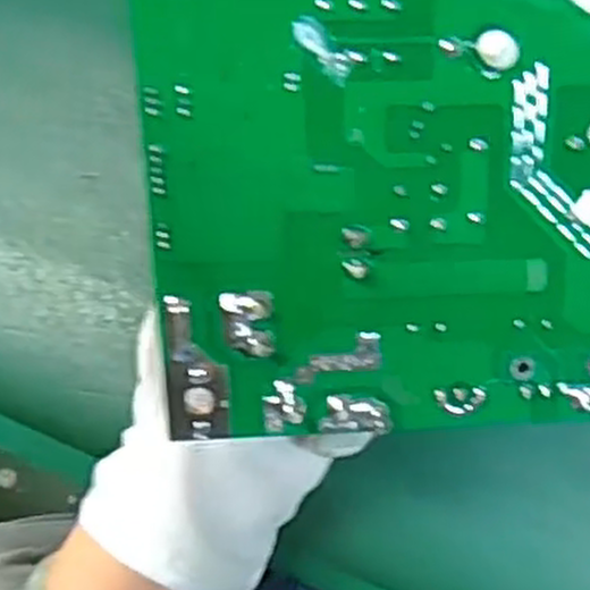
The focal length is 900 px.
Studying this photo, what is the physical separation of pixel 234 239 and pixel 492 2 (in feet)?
0.285

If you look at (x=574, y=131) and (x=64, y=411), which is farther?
(x=64, y=411)

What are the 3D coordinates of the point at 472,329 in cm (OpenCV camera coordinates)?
(4.9, 0.9, 24.2)

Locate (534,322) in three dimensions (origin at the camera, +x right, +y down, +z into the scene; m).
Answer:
(0.066, 0.008, 0.241)

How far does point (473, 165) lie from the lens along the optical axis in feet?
0.756

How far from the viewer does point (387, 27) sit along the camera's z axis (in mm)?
222

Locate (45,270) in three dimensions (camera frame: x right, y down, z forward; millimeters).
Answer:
(-94, -9, 356)

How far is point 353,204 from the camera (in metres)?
0.232

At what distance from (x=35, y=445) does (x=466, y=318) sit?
18.7 centimetres

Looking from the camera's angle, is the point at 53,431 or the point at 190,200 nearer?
the point at 190,200

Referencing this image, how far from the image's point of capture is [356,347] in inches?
9.53

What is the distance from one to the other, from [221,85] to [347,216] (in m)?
0.044

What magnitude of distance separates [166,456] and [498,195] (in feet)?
0.409

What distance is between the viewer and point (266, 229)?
0.234 meters

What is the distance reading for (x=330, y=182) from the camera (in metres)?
0.231

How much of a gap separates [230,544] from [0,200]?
0.167 meters

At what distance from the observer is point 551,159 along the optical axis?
0.231 metres

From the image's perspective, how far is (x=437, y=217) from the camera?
0.766 ft

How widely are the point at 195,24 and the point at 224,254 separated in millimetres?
56

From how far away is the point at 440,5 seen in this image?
0.727 feet
